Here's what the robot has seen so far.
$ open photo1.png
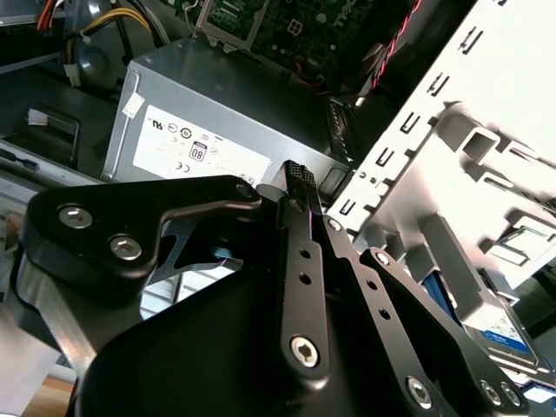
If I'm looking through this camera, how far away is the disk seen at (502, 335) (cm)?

35.3 centimetres.

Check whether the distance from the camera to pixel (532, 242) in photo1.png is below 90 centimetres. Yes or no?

Yes.

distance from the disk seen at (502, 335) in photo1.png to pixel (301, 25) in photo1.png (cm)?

36.2 centimetres.

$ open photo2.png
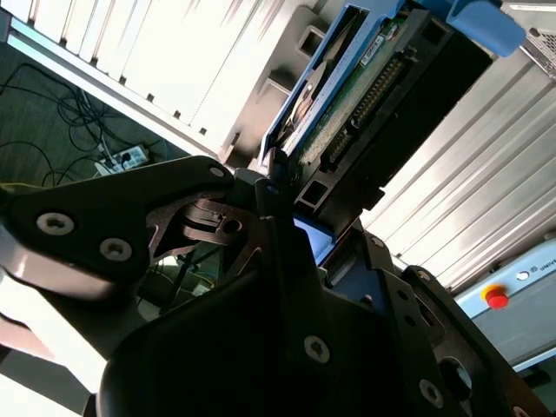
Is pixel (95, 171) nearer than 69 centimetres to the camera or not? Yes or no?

No.

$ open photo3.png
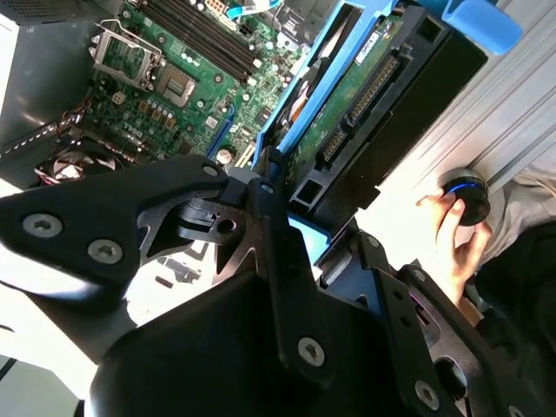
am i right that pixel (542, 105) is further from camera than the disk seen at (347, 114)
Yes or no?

Yes.

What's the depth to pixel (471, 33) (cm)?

9.4 centimetres.

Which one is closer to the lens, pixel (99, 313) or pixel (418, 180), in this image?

Pixel (99, 313).

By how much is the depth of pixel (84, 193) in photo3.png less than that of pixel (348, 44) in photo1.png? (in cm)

22.2 centimetres.

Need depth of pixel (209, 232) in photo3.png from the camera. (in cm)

11.8 centimetres.

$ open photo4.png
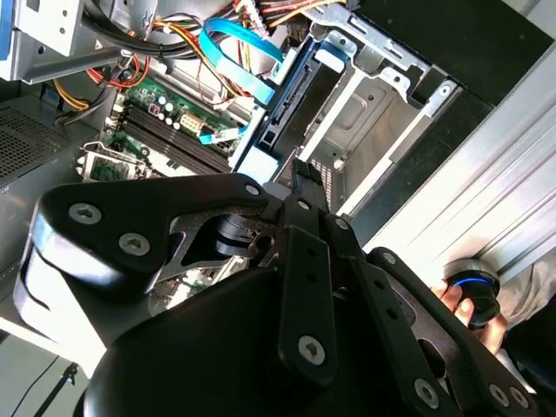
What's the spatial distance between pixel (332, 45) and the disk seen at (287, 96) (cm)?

3.9 centimetres.

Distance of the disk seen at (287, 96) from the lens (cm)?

20.6 centimetres.

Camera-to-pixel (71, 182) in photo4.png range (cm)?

39.4 centimetres.

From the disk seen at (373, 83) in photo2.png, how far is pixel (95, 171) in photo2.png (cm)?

160.2 centimetres.

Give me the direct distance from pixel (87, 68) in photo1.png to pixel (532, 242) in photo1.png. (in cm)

52.5 centimetres.

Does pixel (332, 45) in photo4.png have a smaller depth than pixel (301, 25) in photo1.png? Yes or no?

Yes.

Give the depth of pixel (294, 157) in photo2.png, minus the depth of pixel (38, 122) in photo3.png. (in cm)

-21.4 centimetres.

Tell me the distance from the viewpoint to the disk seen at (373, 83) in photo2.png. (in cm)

11.0 centimetres.

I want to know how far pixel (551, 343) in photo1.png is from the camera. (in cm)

167.5 centimetres.

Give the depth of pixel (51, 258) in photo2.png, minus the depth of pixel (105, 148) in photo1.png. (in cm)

-20.5 centimetres.

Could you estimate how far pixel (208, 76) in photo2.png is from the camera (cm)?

43.3 centimetres.

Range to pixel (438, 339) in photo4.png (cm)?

9.9 centimetres.

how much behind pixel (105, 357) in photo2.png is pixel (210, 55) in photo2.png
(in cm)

35.8 centimetres.

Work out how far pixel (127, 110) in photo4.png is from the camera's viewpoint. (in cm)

36.2 centimetres.

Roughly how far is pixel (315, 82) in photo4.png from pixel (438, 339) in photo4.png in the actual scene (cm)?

15.0 centimetres.

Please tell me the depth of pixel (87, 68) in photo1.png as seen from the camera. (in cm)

32.8 centimetres.

